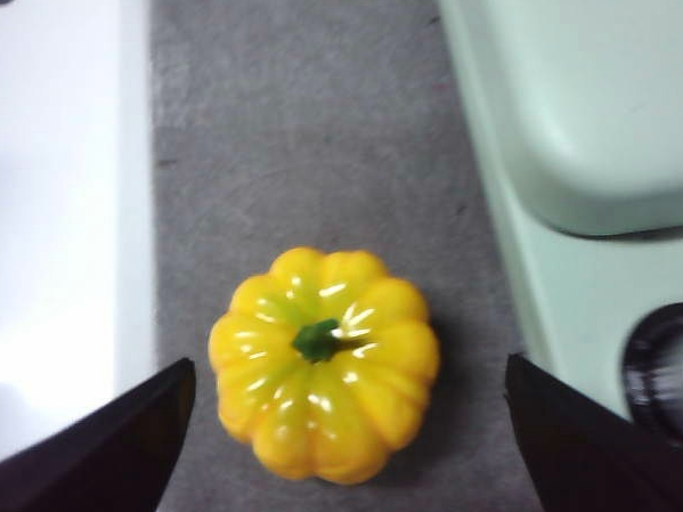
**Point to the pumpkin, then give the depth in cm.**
x=324, y=360, 16.4 cm

